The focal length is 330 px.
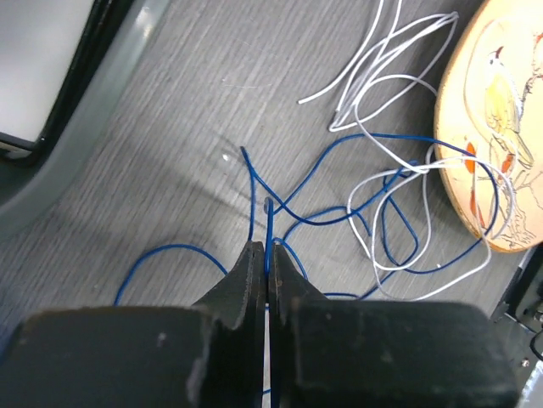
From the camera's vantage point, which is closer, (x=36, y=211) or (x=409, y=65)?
(x=36, y=211)

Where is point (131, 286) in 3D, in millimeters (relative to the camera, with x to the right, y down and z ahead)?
(-73, 42, 173)

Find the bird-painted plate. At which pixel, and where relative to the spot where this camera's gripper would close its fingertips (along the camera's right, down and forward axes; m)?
(501, 127), offset (0.173, -0.076, 0.096)

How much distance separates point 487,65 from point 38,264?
0.29m

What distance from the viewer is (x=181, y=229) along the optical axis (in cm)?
17.7

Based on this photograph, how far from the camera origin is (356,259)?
229 mm

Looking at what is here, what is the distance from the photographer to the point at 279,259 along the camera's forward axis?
0.367ft

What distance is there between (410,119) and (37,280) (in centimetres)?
23.2

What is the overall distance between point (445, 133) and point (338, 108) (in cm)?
7.3

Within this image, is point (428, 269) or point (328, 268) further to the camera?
point (428, 269)

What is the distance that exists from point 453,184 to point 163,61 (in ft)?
0.62

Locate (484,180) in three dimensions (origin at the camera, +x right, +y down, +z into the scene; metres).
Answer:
(0.159, -0.019, 0.247)

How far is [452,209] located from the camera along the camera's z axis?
25.6 cm

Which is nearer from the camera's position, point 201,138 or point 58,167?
point 58,167

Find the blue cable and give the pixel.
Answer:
(269, 223)

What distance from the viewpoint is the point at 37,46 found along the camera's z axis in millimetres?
109

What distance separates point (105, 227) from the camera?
16.2 cm

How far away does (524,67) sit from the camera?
0.24 meters

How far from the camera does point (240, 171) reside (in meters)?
0.18
